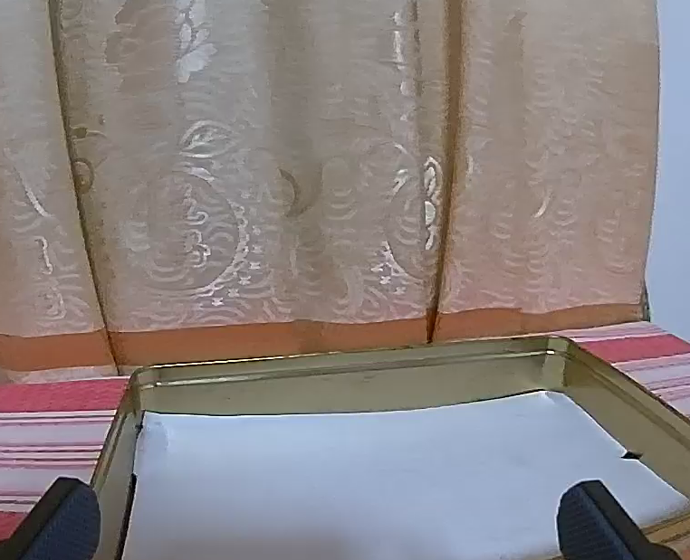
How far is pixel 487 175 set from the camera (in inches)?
17.42

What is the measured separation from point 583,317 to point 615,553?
50.1 cm

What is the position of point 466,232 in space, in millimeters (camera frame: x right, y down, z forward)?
(102, -40, 458)

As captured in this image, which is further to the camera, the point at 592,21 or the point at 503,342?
the point at 592,21

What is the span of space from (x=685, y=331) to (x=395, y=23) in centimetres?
57.3

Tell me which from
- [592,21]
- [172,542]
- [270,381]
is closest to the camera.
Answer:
[172,542]

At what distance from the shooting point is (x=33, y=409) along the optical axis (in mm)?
362

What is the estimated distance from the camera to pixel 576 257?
0.510m

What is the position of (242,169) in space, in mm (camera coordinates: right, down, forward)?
(-76, -83, 405)

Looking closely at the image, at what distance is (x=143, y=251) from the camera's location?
1.357 ft

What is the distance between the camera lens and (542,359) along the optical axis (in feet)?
1.219

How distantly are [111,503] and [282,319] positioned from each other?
0.250 m

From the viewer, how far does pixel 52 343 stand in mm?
407

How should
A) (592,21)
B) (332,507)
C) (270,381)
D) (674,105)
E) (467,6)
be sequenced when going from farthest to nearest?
(674,105) > (592,21) > (467,6) > (270,381) > (332,507)

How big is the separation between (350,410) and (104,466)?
0.176 metres

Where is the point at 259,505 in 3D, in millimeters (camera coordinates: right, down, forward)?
(-43, 115, 265)

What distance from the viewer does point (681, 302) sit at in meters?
0.650

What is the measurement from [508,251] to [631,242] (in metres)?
0.155

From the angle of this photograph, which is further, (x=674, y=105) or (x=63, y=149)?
(x=674, y=105)

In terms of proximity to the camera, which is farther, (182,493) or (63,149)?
(63,149)

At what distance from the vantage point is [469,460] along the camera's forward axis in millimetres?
305

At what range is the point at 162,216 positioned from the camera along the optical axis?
1.333 feet

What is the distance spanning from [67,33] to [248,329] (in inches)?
11.21
